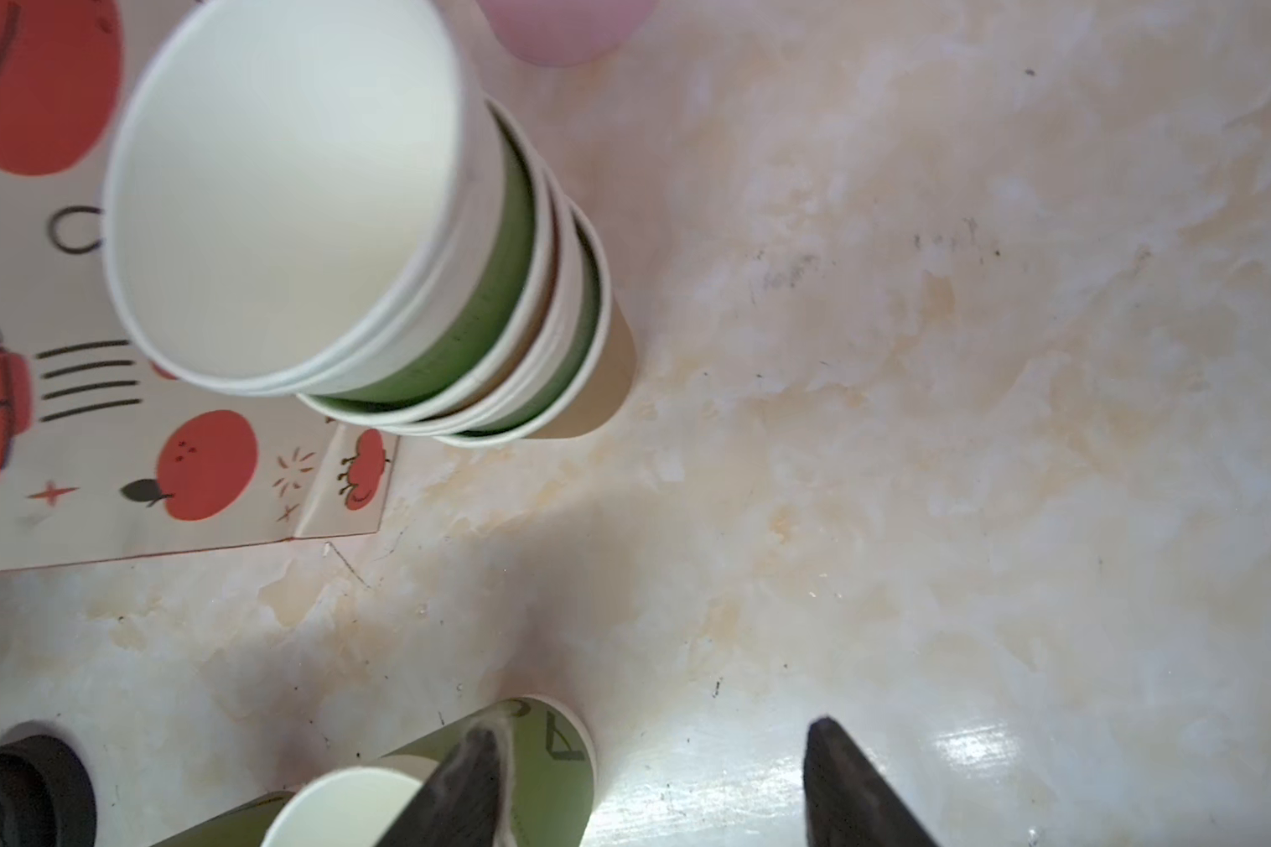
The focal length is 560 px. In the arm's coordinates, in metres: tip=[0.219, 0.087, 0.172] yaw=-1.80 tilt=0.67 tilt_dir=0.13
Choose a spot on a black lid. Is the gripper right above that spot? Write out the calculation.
Black lid: pixel (3, 831)
Where the gripper would land: (739, 609)
Error right in the picture: about -0.383 m
Error up in the picture: about -0.116 m
Picture right, in the arm's axes = (cos(yaw), sin(yaw)) = (cos(-1.80), sin(-1.80)) = (-0.227, -0.974)
Picture up, in the arm's axes = (-sin(yaw), cos(yaw)) = (0.974, -0.227)
Move = error right * picture right + error up * picture up = -0.383 * (-0.227, -0.974) + (-0.116) * (0.974, -0.227) = (-0.026, 0.399) m
Target = tip + move = (0.219, 0.087) + (-0.026, 0.399) = (0.193, 0.486) m
Distance to move = sqrt((-0.026)^2 + 0.399^2) = 0.400 m
Lined up (within 0.02 m)? 0.400 >= 0.02, so no
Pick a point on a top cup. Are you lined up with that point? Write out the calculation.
Top cup: pixel (305, 126)
Where the gripper would land: (739, 609)
Error right in the picture: about -0.094 m
Error up in the picture: about 0.131 m
Picture right, in the arm's axes = (cos(yaw), sin(yaw)) = (cos(-1.80), sin(-1.80)) = (-0.227, -0.974)
Picture up, in the arm's axes = (-sin(yaw), cos(yaw)) = (0.974, -0.227)
Move = error right * picture right + error up * picture up = -0.094 * (-0.227, -0.974) + 0.131 * (0.974, -0.227) = (0.149, 0.062) m
Target = tip + move = (0.219, 0.087) + (0.149, 0.062) = (0.368, 0.149) m
Distance to move = sqrt(0.149^2 + 0.062^2) = 0.161 m
Lined up (within 0.02 m)? 0.161 >= 0.02, so no
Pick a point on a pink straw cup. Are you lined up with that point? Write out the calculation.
Pink straw cup: pixel (562, 3)
Where the gripper would land: (739, 609)
Error right in the picture: about -0.069 m
Error up in the picture: about 0.257 m
Picture right, in the arm's axes = (cos(yaw), sin(yaw)) = (cos(-1.80), sin(-1.80)) = (-0.227, -0.974)
Picture up, in the arm's axes = (-sin(yaw), cos(yaw)) = (0.974, -0.227)
Move = error right * picture right + error up * picture up = -0.069 * (-0.227, -0.974) + 0.257 * (0.974, -0.227) = (0.266, 0.009) m
Target = tip + move = (0.219, 0.087) + (0.266, 0.009) = (0.485, 0.096) m
Distance to move = sqrt(0.266^2 + 0.009^2) = 0.266 m
Lined up (within 0.02 m)? 0.266 >= 0.02, so no
